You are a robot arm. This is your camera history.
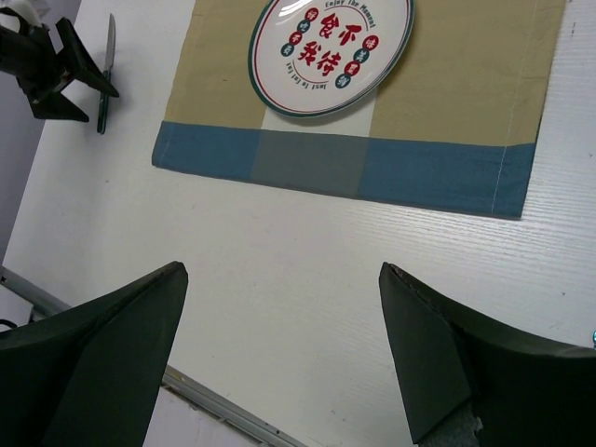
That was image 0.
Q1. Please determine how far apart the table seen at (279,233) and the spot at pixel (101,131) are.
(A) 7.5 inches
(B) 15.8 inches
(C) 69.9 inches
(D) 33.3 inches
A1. (B)

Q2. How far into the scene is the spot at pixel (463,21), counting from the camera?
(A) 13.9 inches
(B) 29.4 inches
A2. (A)

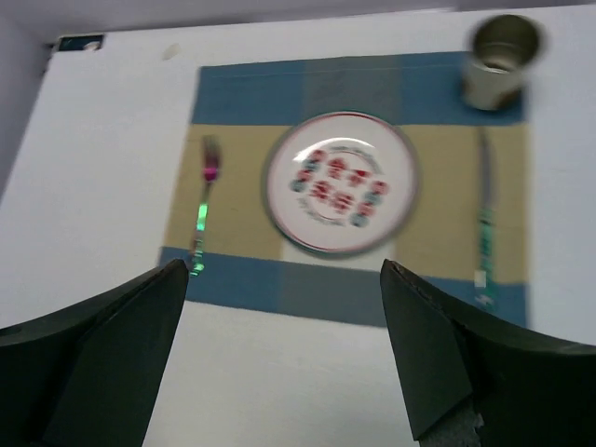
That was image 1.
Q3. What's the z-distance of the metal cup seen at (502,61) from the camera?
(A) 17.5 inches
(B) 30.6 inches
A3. (A)

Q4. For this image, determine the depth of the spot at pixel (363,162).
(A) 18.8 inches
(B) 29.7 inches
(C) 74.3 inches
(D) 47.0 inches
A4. (A)

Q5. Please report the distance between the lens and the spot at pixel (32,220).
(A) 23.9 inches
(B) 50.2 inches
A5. (A)

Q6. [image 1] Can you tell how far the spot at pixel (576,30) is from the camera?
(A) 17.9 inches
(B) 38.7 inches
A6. (A)

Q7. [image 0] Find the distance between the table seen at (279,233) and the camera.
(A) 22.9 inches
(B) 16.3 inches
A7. (B)

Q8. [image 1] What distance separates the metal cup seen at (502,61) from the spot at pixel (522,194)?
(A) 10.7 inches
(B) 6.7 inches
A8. (B)

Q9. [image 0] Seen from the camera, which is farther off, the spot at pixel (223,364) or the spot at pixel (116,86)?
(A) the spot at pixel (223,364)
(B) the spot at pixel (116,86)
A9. (B)

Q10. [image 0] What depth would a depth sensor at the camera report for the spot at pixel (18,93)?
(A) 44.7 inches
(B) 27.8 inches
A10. (B)

